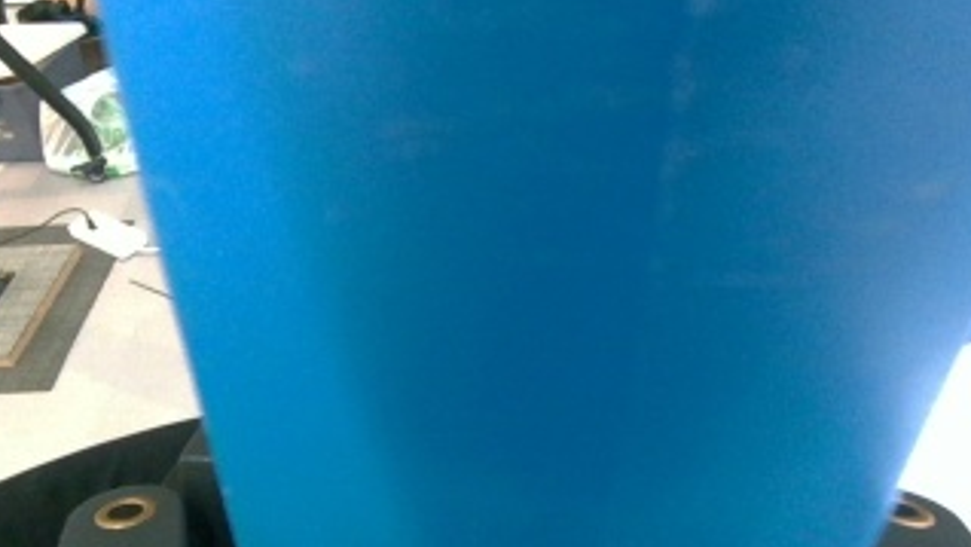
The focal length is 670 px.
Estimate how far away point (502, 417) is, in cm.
4.6
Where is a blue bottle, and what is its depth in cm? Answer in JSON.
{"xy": [560, 340], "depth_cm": 4.3}
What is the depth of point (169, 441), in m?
0.503
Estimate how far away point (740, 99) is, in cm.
3.6
